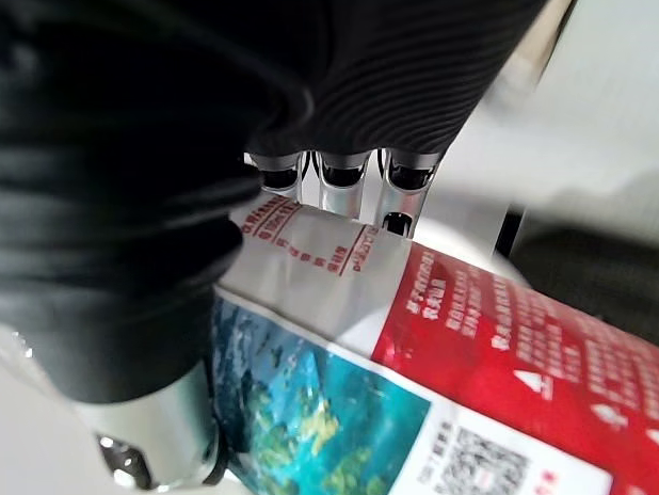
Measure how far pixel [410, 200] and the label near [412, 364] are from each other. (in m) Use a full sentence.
As the crow flies, pixel [410, 200] to the label near [412, 364] is 0.084 metres.
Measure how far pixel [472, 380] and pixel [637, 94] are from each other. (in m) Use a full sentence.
As the crow flies, pixel [472, 380] to pixel [637, 94] is 0.384 metres.
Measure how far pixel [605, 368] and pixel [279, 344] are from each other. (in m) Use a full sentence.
As the crow flies, pixel [605, 368] to pixel [279, 344] is 0.073 metres.
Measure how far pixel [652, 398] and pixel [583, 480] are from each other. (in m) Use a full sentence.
As the crow flies, pixel [652, 398] to pixel [583, 480] is 0.025 metres.
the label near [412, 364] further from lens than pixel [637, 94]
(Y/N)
N.
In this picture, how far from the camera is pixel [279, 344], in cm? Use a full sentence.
Pixel [279, 344] is at a depth of 7.4 centimetres.
